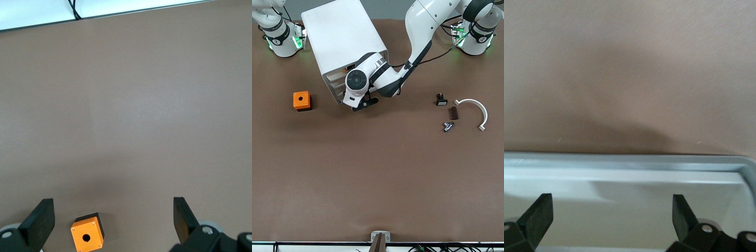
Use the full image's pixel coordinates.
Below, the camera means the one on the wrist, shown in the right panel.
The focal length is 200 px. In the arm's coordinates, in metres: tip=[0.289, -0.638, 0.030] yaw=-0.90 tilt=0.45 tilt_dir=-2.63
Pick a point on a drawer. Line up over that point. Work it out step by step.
Drawer: pixel (614, 168)
Where the gripper would land: (615, 189)
Gap right in the image ≈ -0.001 m
Gap up in the image ≈ 0.018 m
Image right, in the arm's axes = (cos(yaw), sin(yaw)) = (cos(-0.90), sin(-0.90)) = (0.622, -0.783)
Image up, in the arm's axes = (-sin(yaw), cos(yaw)) = (0.783, 0.622)
Move = gap right * image right + gap up * image up = -0.001 * (0.622, -0.783) + 0.018 * (0.783, 0.622) = (0.013, 0.012) m
New position = tip + move = (0.289, -0.638) + (0.013, 0.012) = (0.302, -0.626) m
Distance to move = sqrt(0.013^2 + 0.012^2) = 0.018 m
Already lined up (within 0.02 m)? 0.018 < 0.02, so yes
